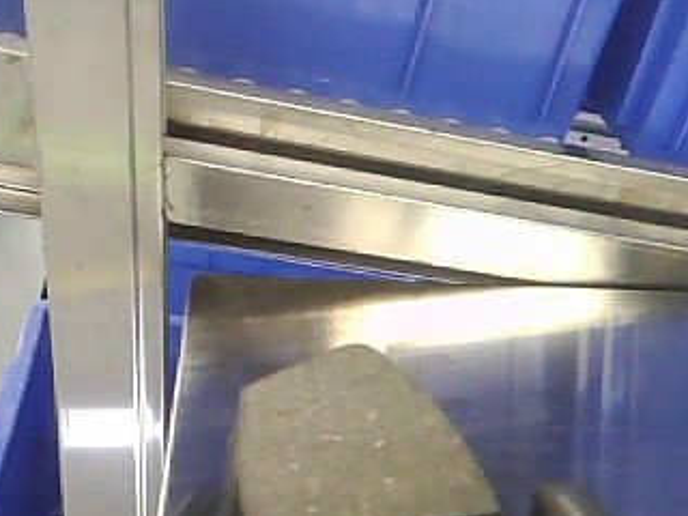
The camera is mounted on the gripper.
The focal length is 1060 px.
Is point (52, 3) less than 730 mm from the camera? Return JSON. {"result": true}
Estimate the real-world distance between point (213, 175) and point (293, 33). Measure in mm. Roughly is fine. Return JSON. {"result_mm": 150}
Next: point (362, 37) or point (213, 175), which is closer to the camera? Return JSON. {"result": "point (213, 175)"}
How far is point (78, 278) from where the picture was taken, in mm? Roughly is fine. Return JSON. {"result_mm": 601}
